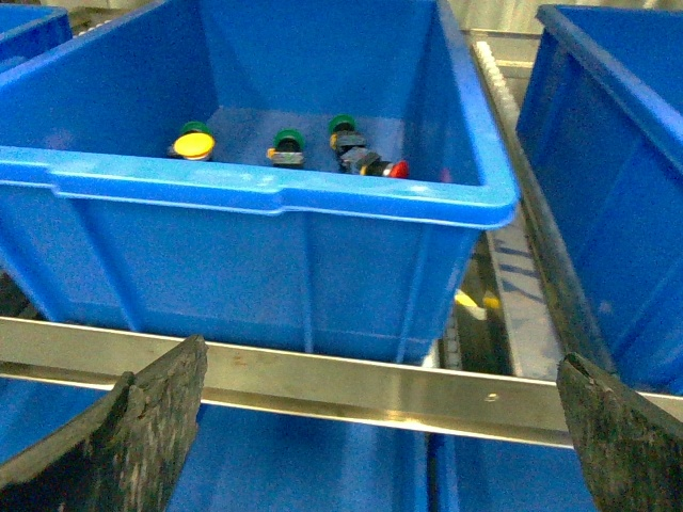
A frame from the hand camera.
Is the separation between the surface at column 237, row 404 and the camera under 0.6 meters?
Yes
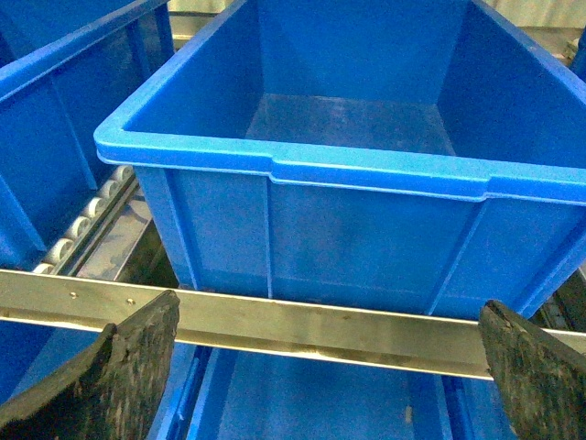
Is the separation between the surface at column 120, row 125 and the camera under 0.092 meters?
No
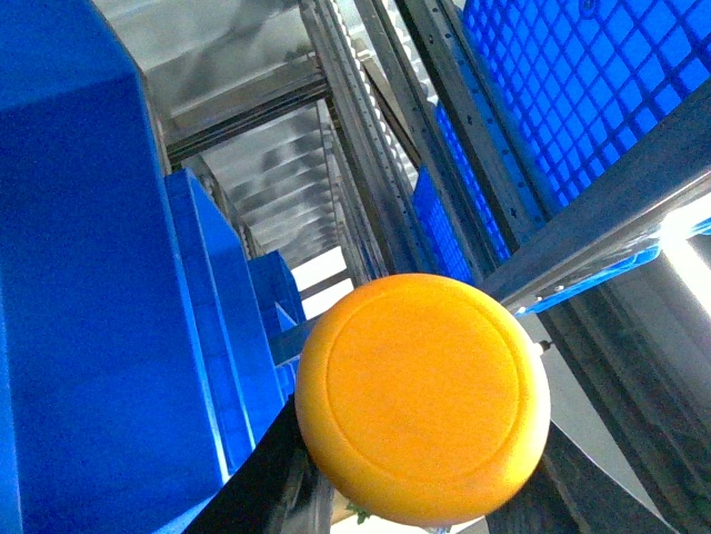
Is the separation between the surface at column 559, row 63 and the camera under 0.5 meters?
Yes
